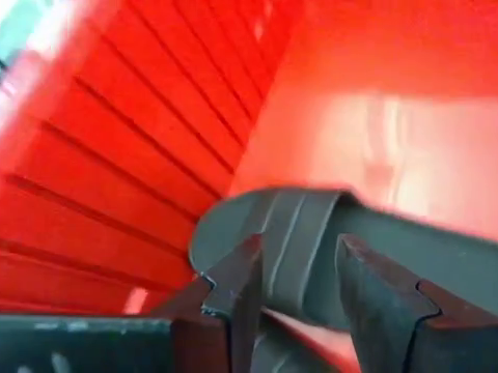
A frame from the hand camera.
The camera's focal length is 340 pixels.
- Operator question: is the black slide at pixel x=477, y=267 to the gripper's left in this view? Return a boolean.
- False
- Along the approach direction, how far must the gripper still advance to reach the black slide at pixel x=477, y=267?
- About 81 mm along the axis.
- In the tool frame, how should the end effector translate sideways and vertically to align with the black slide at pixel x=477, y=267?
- Shift 118 mm to the right and 60 mm down.
